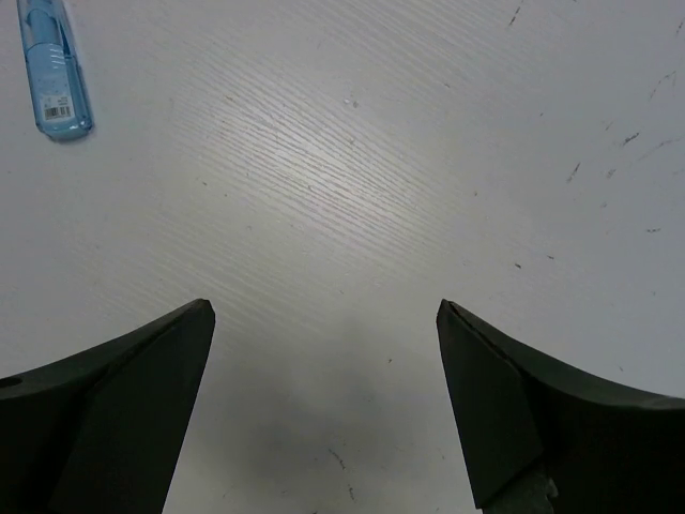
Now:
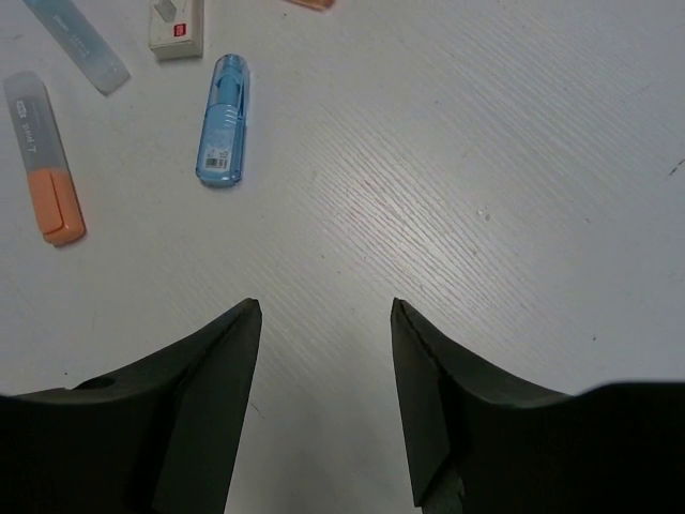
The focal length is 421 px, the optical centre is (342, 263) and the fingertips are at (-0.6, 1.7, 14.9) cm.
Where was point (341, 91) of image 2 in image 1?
[174, 4]
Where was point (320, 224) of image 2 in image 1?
[193, 152]
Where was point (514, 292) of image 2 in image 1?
[397, 171]
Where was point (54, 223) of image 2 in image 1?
out of view
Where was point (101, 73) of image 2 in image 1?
out of view
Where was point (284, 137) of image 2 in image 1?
[126, 69]
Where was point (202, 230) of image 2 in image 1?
[69, 189]
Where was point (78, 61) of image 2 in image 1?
out of view
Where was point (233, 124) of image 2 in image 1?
[63, 65]
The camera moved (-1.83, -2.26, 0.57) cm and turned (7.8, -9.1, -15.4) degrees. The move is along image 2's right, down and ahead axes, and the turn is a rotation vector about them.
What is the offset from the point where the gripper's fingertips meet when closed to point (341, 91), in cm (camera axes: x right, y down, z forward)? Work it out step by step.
Match in image 1: (174, 4)
Lens distortion: small, but the parallax is too slight for a reliable depth
Depth ≈ 26.6 cm
Right of the camera = (x - centre x) · depth / focal length = (341 - 342) · 26.6 / 421 = -0.1 cm
Down from the camera = (y - centre y) · depth / focal length = (91 - 263) · 26.6 / 421 = -10.9 cm
Offset = (right, down, depth) - fingertips = (-0.1, -10.9, 26.6) - (-0.6, 1.7, 14.9) = (0.5, -12.6, 11.7) cm
If I closed now, would that point be between the fingertips? no
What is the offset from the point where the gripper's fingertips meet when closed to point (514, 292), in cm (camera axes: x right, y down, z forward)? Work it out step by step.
Match in image 1: (397, 171)
Lens distortion: small
Corrected for the turn = (397, 171) rotated by (-7.8, 9.1, 15.4) degrees = (480, 254)
Parallax in y = 254 - 292 = -38 px
Pixels from centre = 254 - 263 = -9 px
Depth = (focal length · move down - pixels from centre · move ahead) / parallax = (421 · (-2.26) - (-9) · 0.57) / (-38) = (-951.46 - (-5.13)) / (-38) = -946.33 / (-38) = 24.9 cm
Right of the camera = (x - centre x) · depth / focal length = (514 - 342) · 24.9 / 421 = 10.2 cm
Down from the camera = (y - centre y) · depth / focal length = (292 - 263) · 24.9 / 421 = 1.7 cm
Offset = (right, down, depth) - fingertips = (10.2, 1.7, 24.9) - (-0.6, 1.7, 14.9) = (10.8, 0.0, 10.0) cm
If I closed now, would that point be between the fingertips? no
